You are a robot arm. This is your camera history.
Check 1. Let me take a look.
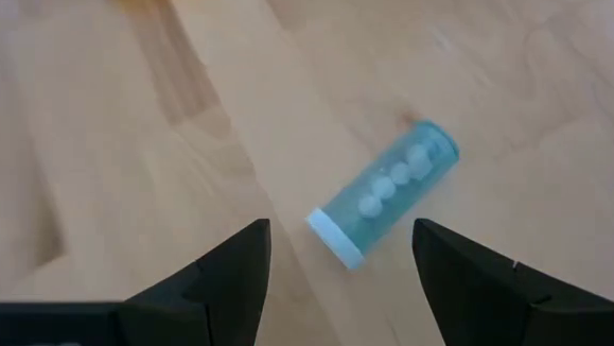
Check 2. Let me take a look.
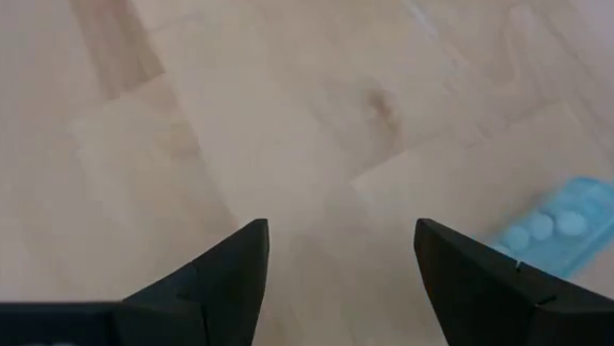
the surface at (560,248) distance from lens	12.4 centimeters.
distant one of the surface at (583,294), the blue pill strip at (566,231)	The blue pill strip at (566,231).
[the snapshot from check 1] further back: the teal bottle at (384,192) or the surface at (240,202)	The surface at (240,202).
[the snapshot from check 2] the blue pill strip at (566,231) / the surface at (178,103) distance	15.9 centimeters.
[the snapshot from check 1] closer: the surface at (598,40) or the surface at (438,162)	The surface at (438,162).
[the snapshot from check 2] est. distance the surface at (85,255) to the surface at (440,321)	12.9 centimeters.
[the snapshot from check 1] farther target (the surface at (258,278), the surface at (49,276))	The surface at (49,276).
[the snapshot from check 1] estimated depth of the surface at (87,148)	16.9 centimeters.
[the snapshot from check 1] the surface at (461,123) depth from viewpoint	15.2 centimeters.
